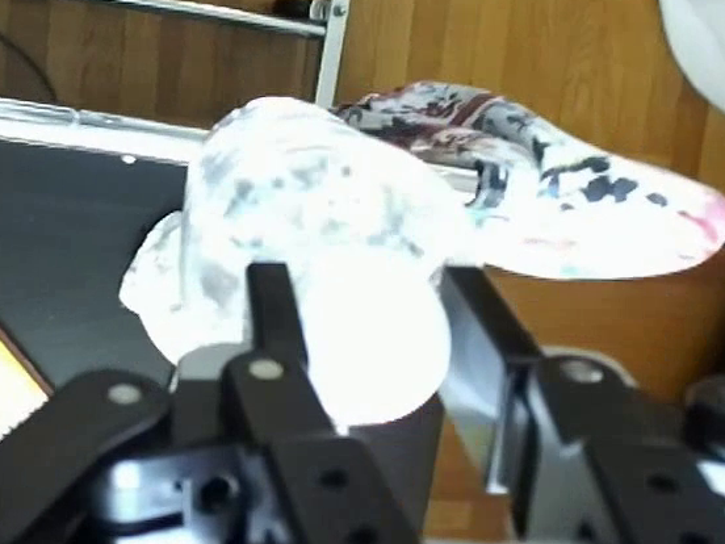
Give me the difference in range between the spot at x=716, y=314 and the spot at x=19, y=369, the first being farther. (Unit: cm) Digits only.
91.9
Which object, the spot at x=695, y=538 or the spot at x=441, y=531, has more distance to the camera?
spot at x=441, y=531
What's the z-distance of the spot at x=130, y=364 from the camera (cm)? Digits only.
91.5
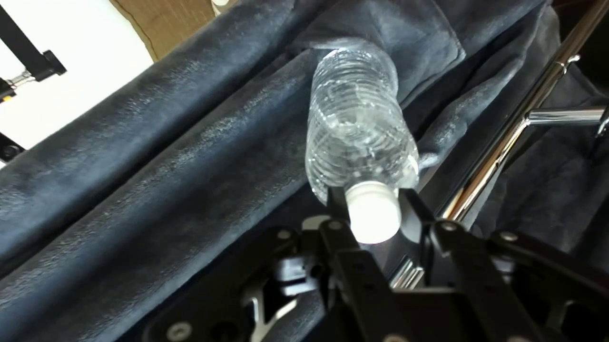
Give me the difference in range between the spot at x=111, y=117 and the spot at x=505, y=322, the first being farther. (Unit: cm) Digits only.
13.8
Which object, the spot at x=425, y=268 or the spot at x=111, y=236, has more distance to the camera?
spot at x=111, y=236
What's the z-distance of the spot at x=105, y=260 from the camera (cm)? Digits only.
21.0
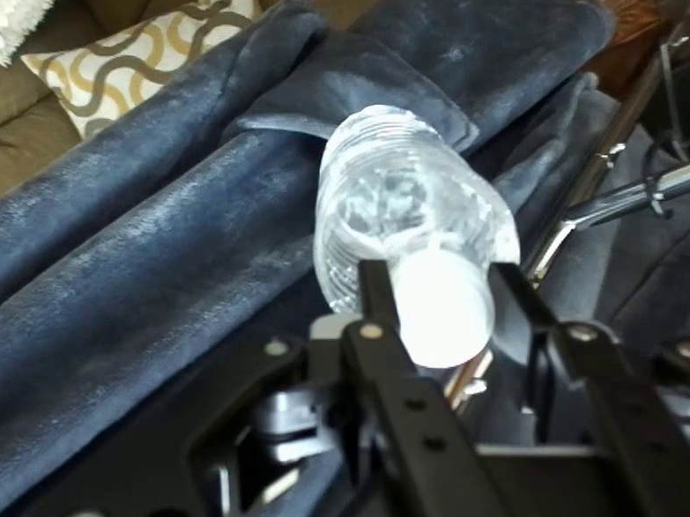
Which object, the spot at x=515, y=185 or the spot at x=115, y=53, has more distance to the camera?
spot at x=115, y=53
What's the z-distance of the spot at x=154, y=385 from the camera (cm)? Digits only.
31.6
